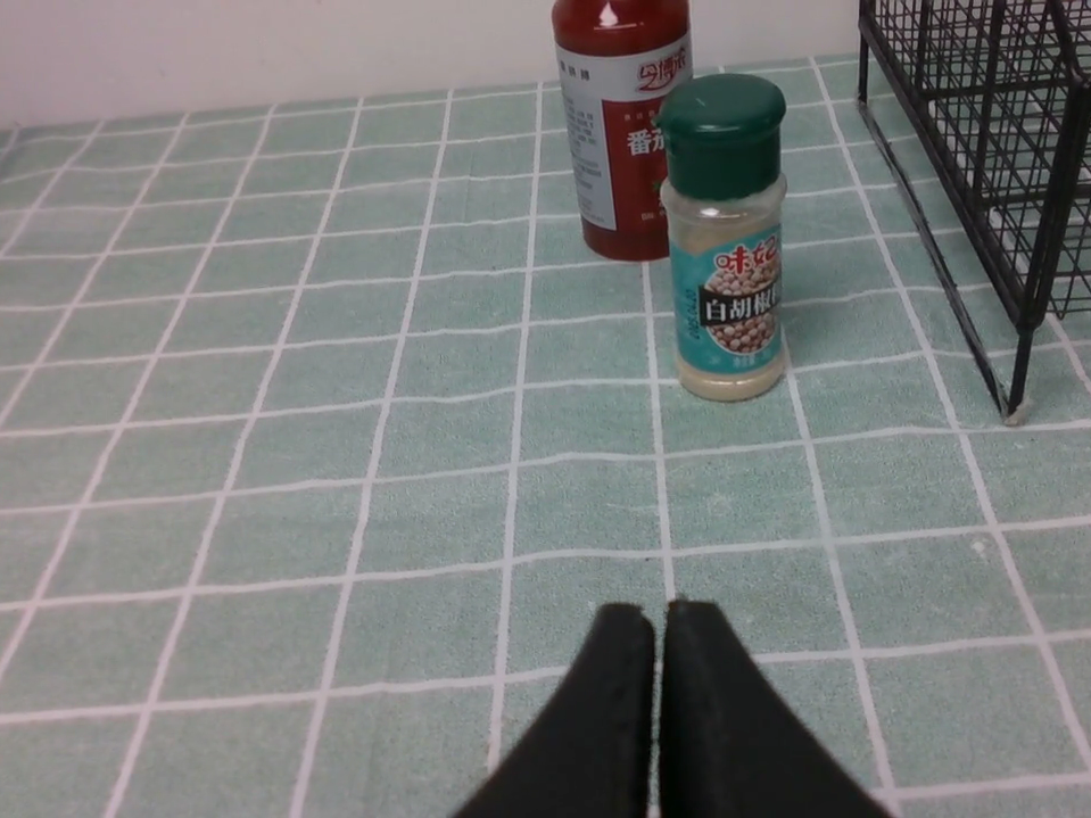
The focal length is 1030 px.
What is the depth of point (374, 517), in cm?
32.5
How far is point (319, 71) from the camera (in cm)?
57.2
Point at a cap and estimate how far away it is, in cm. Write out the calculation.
Location: (718, 121)
Edge pixels: (664, 137), (778, 137)
Apparent size = 778 - 664 = 114 px
Real size ≈ 3.3 cm
Depth = focal length · real size / apparent size = 1030 · 3.3 / 114 = 29.8 cm
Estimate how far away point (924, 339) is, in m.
0.373
